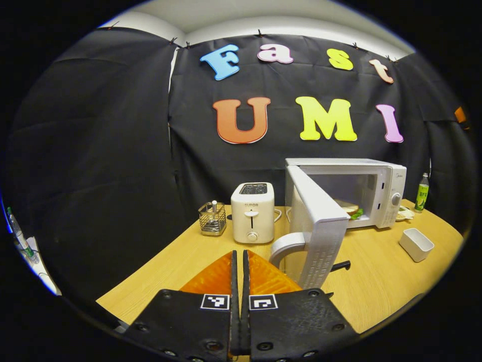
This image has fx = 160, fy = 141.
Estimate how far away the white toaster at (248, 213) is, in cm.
43.4
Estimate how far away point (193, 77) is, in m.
0.71
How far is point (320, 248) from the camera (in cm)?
10.9
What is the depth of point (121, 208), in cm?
55.1
